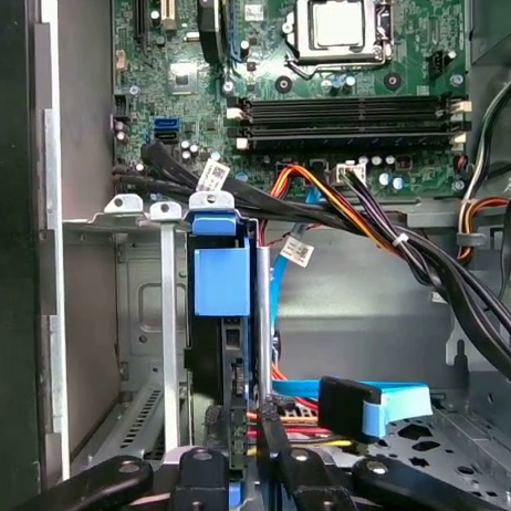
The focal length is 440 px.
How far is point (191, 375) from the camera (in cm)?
17.4
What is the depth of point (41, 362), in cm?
15.8
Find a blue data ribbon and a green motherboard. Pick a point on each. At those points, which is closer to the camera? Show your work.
Blue data ribbon: pixel (405, 400), depth: about 12.2 cm
Green motherboard: pixel (164, 77), depth: about 30.7 cm
Compare the depths: 12.2 < 30.7
Answer: blue data ribbon
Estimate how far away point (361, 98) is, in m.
0.295
